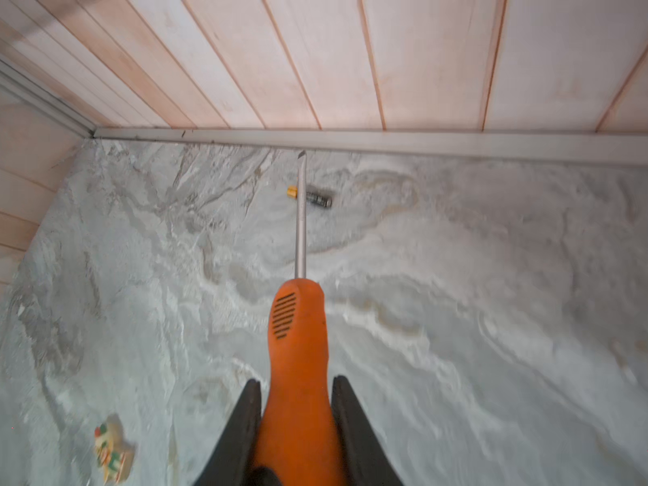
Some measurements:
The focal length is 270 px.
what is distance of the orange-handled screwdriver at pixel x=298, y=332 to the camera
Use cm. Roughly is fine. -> approximately 8 cm
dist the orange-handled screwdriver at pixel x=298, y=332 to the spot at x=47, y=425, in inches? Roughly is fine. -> approximately 16 in
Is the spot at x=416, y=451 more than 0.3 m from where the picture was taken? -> no
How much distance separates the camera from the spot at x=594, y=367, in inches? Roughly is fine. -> approximately 6 in
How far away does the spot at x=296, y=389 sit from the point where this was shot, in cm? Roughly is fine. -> approximately 7 cm
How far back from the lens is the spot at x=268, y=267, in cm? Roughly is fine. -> approximately 24 cm
